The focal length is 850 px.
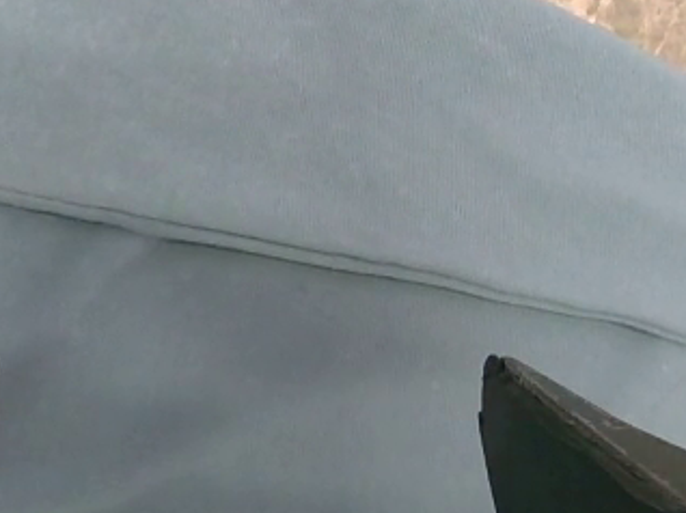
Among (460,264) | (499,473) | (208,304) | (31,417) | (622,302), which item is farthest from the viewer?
(622,302)

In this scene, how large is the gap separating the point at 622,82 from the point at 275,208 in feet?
0.429

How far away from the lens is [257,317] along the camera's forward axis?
9.16 inches

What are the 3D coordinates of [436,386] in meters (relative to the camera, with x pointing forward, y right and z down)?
(0.257, 0.028, 0.039)

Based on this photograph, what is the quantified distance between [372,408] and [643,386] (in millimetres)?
102

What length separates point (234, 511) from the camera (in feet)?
0.751

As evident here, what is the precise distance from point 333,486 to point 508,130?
121mm

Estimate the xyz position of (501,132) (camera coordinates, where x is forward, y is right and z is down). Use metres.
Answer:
(0.268, 0.049, -0.038)

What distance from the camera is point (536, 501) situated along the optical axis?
0.395 ft

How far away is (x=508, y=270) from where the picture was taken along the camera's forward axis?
0.268m

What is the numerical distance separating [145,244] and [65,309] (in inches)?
1.05

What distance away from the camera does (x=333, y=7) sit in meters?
0.244

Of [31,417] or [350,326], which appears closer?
[31,417]

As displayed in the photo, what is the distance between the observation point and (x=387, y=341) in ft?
0.820

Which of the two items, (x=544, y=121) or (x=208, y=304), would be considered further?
(x=544, y=121)

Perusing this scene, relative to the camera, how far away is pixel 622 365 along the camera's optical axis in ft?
0.942

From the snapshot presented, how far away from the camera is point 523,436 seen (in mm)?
128

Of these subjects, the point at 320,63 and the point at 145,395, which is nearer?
the point at 145,395

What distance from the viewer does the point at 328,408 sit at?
0.242m

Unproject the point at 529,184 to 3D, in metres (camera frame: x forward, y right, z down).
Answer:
(0.272, 0.058, -0.023)

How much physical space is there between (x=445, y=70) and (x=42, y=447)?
0.158 m

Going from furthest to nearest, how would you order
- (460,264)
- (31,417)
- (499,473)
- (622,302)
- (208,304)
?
(622,302) → (460,264) → (208,304) → (31,417) → (499,473)

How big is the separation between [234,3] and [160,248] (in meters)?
0.071
